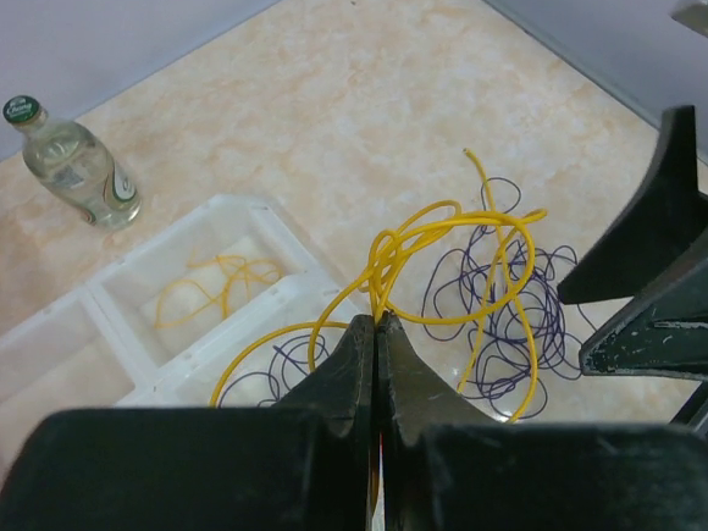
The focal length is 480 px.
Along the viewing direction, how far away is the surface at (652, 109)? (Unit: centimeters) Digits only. 61.3
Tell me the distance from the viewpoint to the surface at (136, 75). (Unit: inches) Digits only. 24.4
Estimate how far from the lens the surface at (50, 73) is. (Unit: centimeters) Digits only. 55.7
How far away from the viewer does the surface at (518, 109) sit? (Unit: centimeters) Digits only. 59.7
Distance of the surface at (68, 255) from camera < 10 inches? no
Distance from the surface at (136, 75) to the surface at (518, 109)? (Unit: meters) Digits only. 0.492
